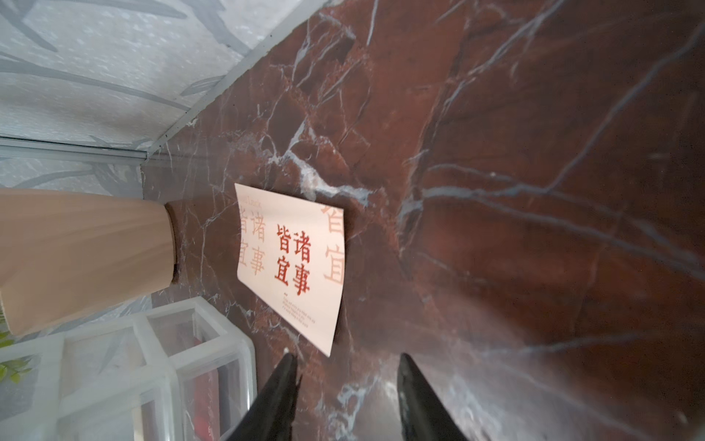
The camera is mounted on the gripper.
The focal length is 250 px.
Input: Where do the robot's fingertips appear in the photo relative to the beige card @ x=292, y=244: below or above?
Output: below
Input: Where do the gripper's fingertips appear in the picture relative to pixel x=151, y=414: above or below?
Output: above
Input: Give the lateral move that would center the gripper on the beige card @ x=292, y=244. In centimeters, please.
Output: 4.2cm left
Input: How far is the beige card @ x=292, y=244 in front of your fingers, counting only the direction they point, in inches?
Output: 4.1in
